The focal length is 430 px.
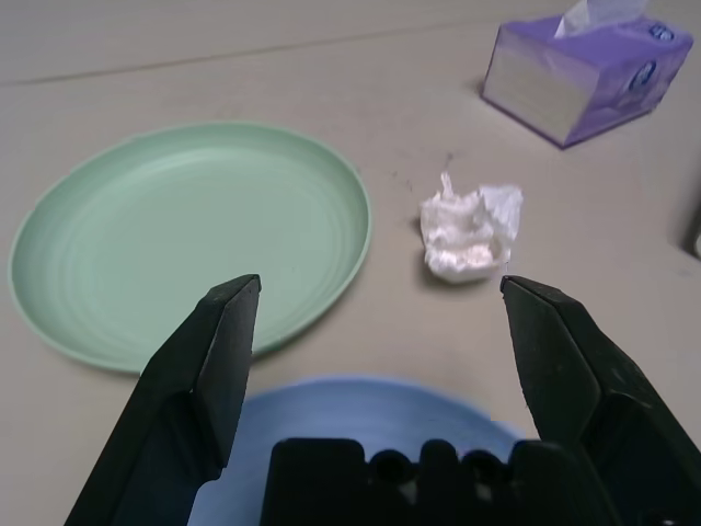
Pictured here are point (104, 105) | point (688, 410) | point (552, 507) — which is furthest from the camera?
point (104, 105)

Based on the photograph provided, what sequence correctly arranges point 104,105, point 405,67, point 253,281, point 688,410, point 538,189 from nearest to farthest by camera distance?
point 253,281
point 688,410
point 538,189
point 104,105
point 405,67

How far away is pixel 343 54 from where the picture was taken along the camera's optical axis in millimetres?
454

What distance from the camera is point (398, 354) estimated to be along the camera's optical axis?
0.218 metres

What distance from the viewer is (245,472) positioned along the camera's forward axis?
0.562ft

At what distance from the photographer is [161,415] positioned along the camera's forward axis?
7.2 centimetres

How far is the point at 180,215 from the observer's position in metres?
0.274

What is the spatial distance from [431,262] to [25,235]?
0.225 m

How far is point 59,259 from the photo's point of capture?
9.42 inches

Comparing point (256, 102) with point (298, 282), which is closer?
point (298, 282)

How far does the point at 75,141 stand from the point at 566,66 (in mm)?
382

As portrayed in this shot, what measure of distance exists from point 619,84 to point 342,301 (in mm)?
267

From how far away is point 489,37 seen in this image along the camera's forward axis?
1.603 feet

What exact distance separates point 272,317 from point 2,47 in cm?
47.7

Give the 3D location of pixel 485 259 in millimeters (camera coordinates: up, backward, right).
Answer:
(3, -229, 72)

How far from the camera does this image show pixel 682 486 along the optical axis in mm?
63

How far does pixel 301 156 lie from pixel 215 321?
219 mm

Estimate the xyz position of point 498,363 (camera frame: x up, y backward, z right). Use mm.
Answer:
(-49, -216, 75)

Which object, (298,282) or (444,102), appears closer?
(298,282)

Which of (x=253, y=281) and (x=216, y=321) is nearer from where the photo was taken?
(x=216, y=321)

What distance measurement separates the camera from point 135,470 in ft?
0.208

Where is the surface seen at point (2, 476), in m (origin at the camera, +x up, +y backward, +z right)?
(-0.087, -0.177, -0.144)

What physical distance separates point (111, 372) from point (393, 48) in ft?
1.370
